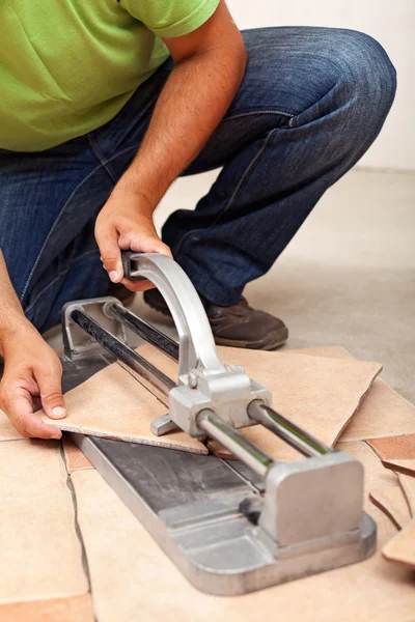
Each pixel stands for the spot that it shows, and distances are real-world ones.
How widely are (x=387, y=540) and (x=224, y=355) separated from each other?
2.15 feet

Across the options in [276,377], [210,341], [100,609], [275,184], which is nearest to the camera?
[100,609]

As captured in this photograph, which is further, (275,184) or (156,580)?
(275,184)

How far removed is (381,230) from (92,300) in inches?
66.1

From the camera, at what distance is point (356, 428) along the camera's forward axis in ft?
4.34

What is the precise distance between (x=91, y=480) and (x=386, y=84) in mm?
1059

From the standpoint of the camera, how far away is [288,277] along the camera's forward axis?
2.42 meters

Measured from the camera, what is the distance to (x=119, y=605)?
0.88 m

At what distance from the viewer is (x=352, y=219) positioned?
3283 mm

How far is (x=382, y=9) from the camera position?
14.2 ft

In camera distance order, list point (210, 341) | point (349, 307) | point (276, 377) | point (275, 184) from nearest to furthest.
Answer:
point (210, 341) < point (276, 377) < point (275, 184) < point (349, 307)

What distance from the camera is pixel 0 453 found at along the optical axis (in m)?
1.27

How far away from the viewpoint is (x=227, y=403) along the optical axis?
103 centimetres

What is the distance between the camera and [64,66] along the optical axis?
156cm

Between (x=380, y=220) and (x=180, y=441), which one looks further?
(x=380, y=220)

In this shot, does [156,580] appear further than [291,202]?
No

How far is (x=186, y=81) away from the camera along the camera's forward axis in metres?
1.55

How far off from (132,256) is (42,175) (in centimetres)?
66

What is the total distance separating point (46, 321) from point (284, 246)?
0.58 meters

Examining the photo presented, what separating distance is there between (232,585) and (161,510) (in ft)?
0.50

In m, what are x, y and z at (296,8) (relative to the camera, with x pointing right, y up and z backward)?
(0.50, 1.70, -4.45)

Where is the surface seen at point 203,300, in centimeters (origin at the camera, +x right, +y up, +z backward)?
(-1, 3, -185)

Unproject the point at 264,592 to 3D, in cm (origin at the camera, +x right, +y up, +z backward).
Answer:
(6, -32, -89)
